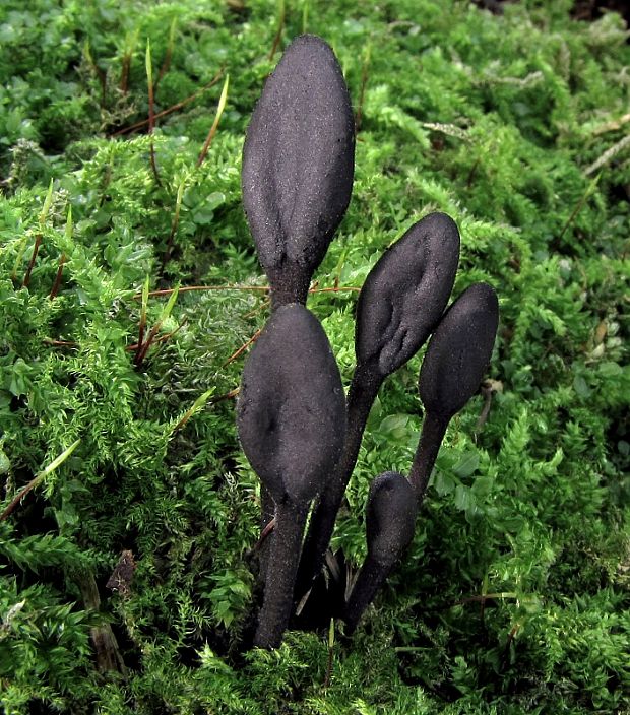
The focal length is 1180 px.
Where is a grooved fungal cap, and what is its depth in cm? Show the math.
Position in the image: (299, 158)
Edges: (285, 280), (311, 35)
Span in pixels = √((311 - 285)² + (280 - 35)²) = 246 px
Actual span ≈ 2.2 cm
Distance = focal length · actual span / span in pixels = 1180 · 2.2 / 246 = 10.6 cm
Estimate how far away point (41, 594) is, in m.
0.120
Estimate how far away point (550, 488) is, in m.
0.152
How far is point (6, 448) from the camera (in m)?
0.128
